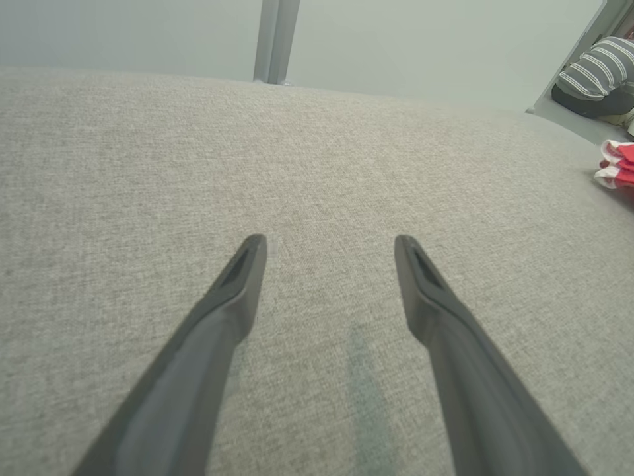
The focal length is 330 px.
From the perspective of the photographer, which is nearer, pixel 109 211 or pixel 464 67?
pixel 109 211

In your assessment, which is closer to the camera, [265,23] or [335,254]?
[335,254]

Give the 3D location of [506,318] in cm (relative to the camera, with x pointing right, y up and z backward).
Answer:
(9.0, -3.8, -15.0)

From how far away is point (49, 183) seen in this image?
0.438 ft

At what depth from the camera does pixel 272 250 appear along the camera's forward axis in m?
0.140

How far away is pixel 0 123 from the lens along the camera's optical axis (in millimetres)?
152

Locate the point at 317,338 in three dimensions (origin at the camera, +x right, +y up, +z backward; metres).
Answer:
(0.000, -0.037, -0.118)

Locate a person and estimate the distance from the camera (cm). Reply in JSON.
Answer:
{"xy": [607, 73], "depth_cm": 219.7}

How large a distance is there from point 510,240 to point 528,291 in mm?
39

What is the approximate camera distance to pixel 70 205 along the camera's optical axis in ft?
0.422

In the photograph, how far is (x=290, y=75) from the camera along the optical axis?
681mm

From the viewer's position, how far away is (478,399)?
63 mm

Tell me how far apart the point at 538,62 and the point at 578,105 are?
1935mm

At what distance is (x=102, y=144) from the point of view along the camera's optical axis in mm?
159

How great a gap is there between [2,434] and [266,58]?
2.231 ft

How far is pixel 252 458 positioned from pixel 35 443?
2.15 inches

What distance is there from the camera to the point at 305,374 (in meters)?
0.108

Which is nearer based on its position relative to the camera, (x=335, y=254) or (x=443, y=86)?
(x=335, y=254)
